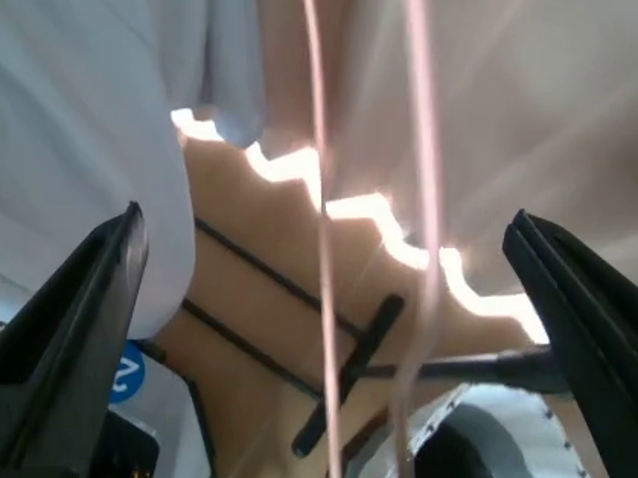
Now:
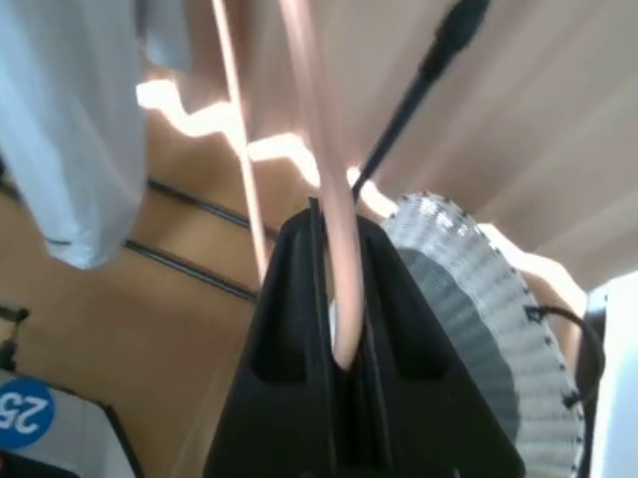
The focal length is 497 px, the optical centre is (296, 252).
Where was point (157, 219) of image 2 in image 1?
[217, 274]
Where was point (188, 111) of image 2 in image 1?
[268, 157]
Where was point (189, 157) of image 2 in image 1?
[263, 206]
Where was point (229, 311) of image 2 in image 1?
[275, 386]
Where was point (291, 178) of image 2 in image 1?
[370, 245]
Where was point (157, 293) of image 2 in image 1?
[205, 353]
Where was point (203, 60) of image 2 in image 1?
[289, 110]
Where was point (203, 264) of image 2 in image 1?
[257, 330]
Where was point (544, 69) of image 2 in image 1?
out of view
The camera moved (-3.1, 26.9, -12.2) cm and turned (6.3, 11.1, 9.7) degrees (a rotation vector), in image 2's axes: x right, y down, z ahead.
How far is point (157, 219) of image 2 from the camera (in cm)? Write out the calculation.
In image 1: (217, 274)
Lens distortion: small
Corrected for the turn = (217, 274) rotated by (-6.3, -11.1, -9.7) degrees = (123, 354)
Disparity in y = 354 − 219 = 135 px
Pixels from centre = 354 − 252 = 102 px
Depth = (focal length × move down − pixels from centre × move ahead) ÷ disparity = (497 × 26.9 − 102 × (-12.2)) ÷ 135 = (13369.3 − (-1244.4)) ÷ 135 = 14613.7 ÷ 135 = 108.2 cm
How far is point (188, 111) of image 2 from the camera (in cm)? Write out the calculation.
In image 1: (268, 157)
Lens distortion: small
Corrected for the turn = (268, 157) rotated by (-6.3, -11.1, -9.7) degrees = (159, 225)
Disparity in y = 225 − 111 = 114 px
Pixels from centre = 225 − 252 = -27 px
Depth = (focal length × move down − pixels from centre × move ahead) ÷ disparity = (497 × 26.9 − (-27) × (-12.2)) ÷ 114 = (13369.3 − 329.4) ÷ 114 = 13039.9 ÷ 114 = 114.4 cm
